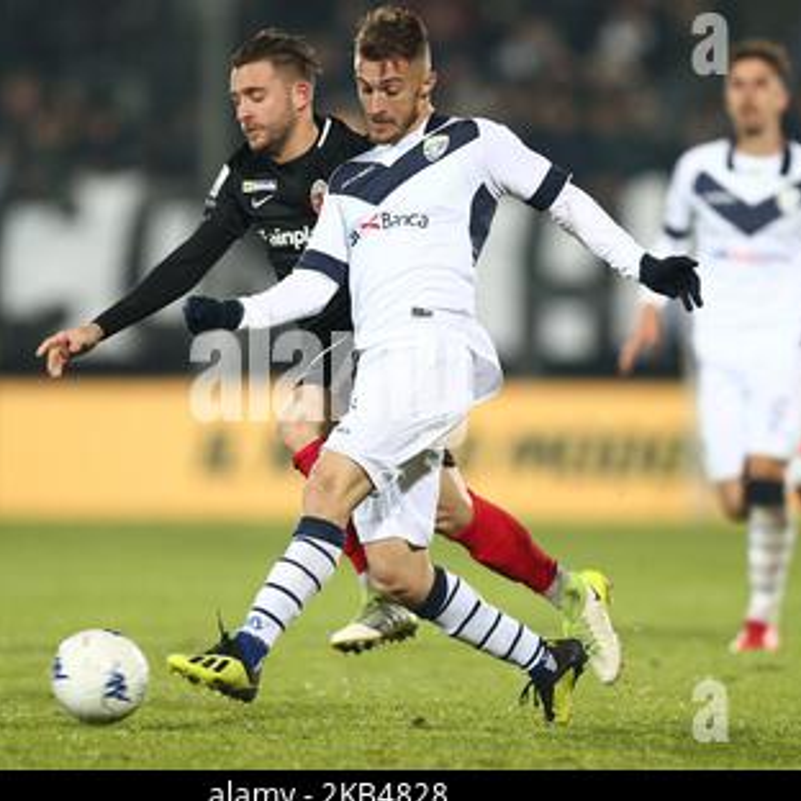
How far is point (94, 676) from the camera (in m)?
13.86
